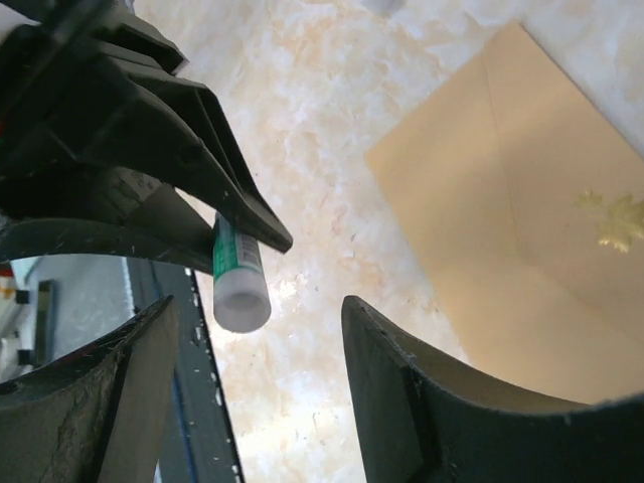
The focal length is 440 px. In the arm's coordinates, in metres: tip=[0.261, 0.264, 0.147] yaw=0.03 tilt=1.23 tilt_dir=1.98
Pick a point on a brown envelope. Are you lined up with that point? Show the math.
Brown envelope: at (551, 230)
Going straight down, the gripper lands at: (260, 304)
Offset right in the picture ≈ 0.061 m
Offset up in the picture ≈ 0.037 m
Picture right, in the arm's axes = (cos(yaw), sin(yaw)) = (cos(0.03), sin(0.03)) = (1.000, 0.030)
Picture up, in the arm's axes = (-sin(yaw), cos(yaw)) = (-0.030, 1.000)
Move = offset right · picture right + offset up · picture up = 0.061 · (1.000, 0.030) + 0.037 · (-0.030, 1.000) = (0.060, 0.039) m
New position = tip + move = (0.261, 0.264) + (0.060, 0.039) = (0.321, 0.303) m
Length of the move = √(0.060² + 0.039²) = 0.072 m
Lined up (within 0.02 m)? 0.072 ≥ 0.02, so no
